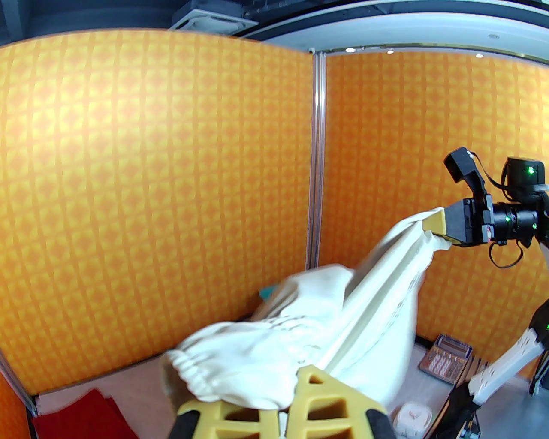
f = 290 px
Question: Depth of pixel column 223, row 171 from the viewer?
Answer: 79.4 centimetres.

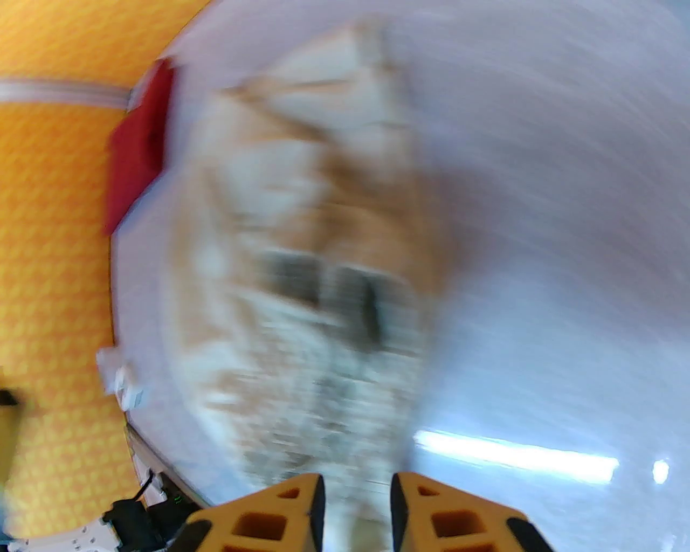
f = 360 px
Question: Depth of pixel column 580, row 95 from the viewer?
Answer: 12.5 centimetres.

